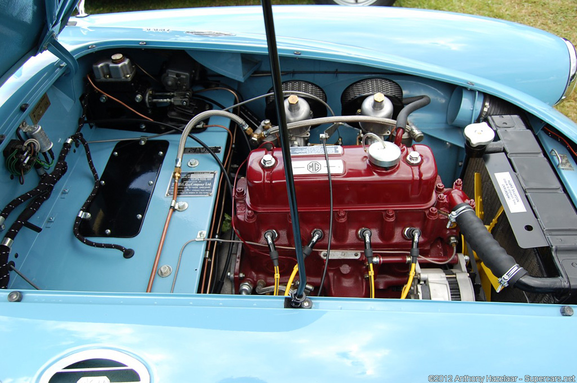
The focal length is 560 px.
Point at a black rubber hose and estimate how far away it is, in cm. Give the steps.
Position in the image: (501, 255)
Edges: (452, 210), (562, 292)
Size in the image = √((562 − 452)² + (292 − 210)²) = 137 px
Real size ≈ 24.9 cm
Distance from the camera = focal length × real size ÷ size in the image = 560 × 24.9 ÷ 137 = 101.8 cm
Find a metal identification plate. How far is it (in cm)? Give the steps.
Position in the image: (315, 150)
Edges: (290, 151), (342, 149)
Size in the image = √((342 − 290)² + (151 − 149)²) = 52 px
Real size ≈ 11.1 cm
Distance from the camera = focal length × real size ÷ size in the image = 560 × 11.1 ÷ 52 = 119.5 cm
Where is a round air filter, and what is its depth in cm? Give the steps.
Position in the image: (369, 89)
Edges: (340, 99), (402, 90)
Size in the image = √((402 − 340)² + (99 − 90)²) = 63 px
Real size ≈ 16.2 cm
Distance from the camera = focal length × real size ÷ size in the image = 560 × 16.2 ÷ 63 = 144.0 cm
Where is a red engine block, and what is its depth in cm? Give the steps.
Position in the image: (351, 214)
Edges: (235, 219), (447, 216)
Size in the image = √((447 − 235)² + (219 − 216)²) = 212 px
Real size ≈ 45.4 cm
Distance from the camera = focal length × real size ÷ size in the image = 560 × 45.4 ÷ 212 = 119.9 cm
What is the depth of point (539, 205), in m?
1.126
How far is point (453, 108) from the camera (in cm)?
146.5
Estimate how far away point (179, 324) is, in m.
0.894
